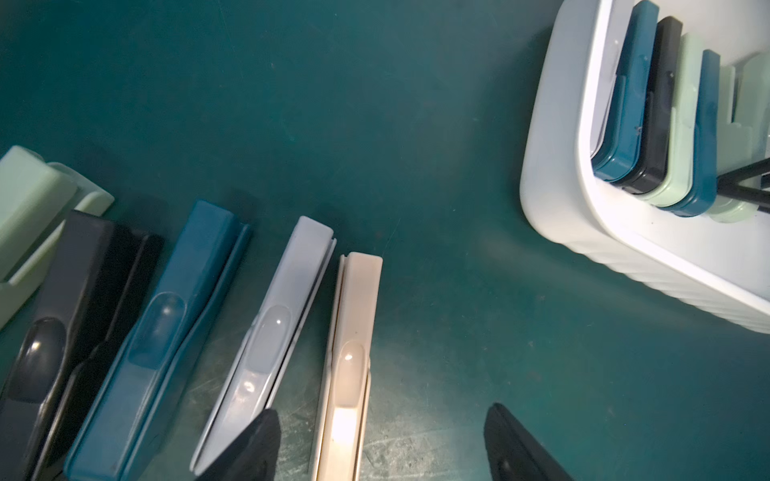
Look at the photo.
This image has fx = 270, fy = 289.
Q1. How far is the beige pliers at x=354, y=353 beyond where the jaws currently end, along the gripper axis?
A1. 45 millimetres

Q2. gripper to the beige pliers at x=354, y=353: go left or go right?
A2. left

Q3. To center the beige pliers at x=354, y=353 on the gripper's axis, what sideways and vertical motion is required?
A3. 15 millimetres to the left, 27 millimetres down

